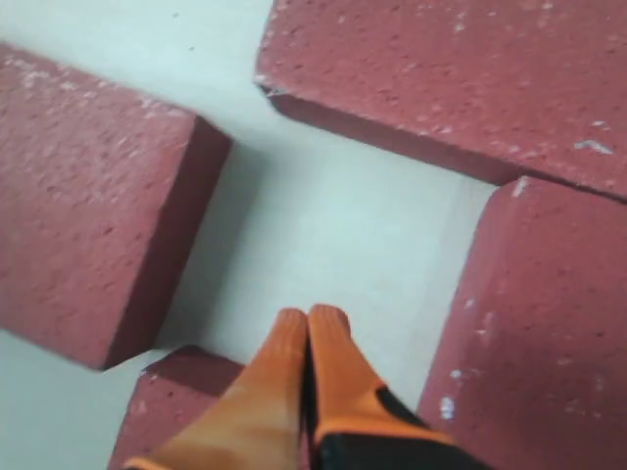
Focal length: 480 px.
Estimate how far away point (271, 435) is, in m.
0.066
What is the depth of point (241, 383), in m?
0.081
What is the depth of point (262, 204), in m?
0.242
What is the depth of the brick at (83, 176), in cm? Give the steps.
Physical span: about 11.2 cm
Edges: (24, 336), (118, 86)
Apparent span = sqrt((118 - 24)^2 + (336 - 86)^2) = 267 px
Distance from the camera = focal length * physical span / apparent span = 480 * 11.2 / 267 = 20.1 cm
